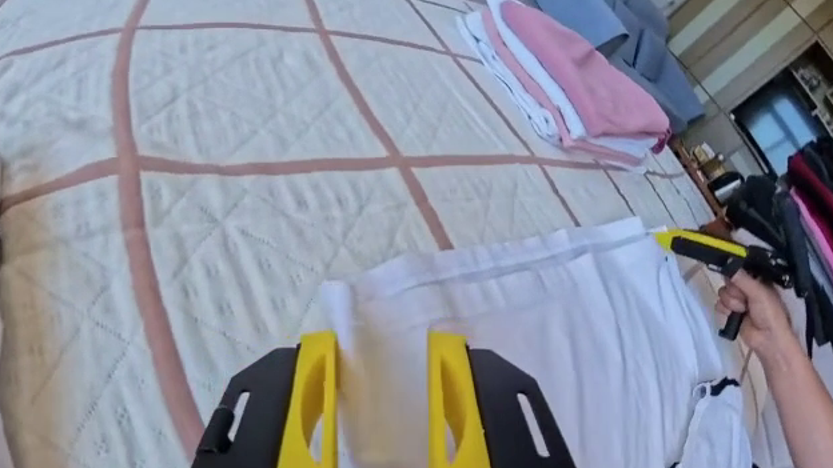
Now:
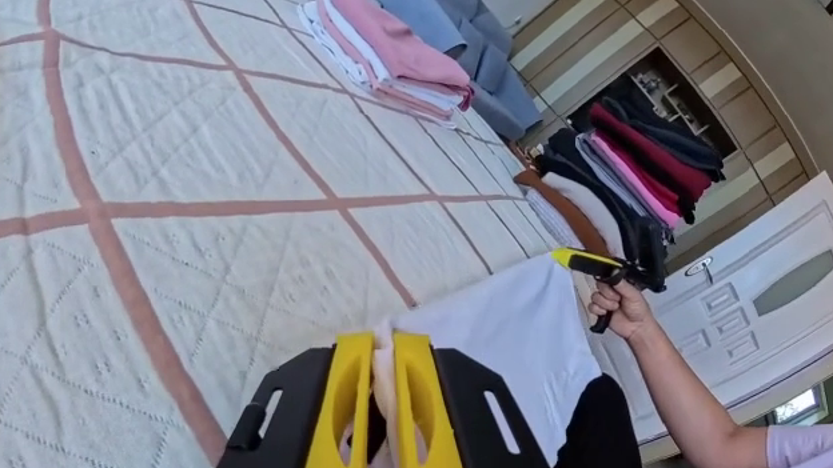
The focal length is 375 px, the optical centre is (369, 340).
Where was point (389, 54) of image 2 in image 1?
[584, 101]
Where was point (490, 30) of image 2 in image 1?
[645, 12]
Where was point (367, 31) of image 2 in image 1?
[555, 65]
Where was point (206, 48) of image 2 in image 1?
[357, 124]
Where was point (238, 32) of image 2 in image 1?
[394, 79]
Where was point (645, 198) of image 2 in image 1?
out of view
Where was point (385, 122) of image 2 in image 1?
[580, 198]
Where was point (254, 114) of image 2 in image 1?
[434, 254]
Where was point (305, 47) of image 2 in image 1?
[476, 85]
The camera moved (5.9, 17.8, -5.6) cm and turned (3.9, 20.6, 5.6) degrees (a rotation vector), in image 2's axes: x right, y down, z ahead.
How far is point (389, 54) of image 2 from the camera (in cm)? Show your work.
Match in image 1: (584, 101)
Lens distortion: too large to triangulate
Depth: about 50.1 cm
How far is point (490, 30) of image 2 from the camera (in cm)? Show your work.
Match in image 1: (645, 12)
Lens distortion: too large to triangulate
Depth: about 254.9 cm
